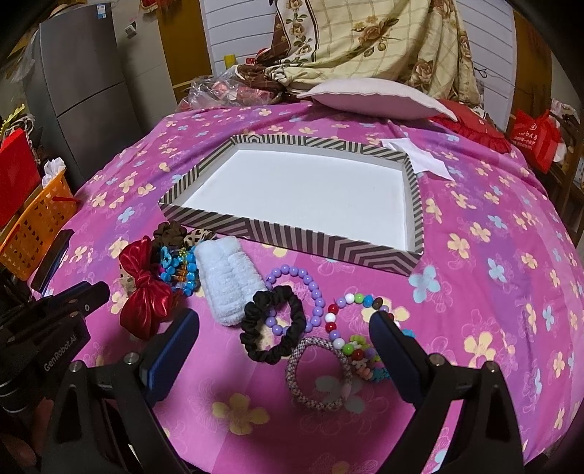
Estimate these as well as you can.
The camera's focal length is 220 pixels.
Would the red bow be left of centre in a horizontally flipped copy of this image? No.
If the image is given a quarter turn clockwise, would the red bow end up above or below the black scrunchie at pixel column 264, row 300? Above.
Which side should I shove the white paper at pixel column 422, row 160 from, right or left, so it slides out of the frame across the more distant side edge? Right.
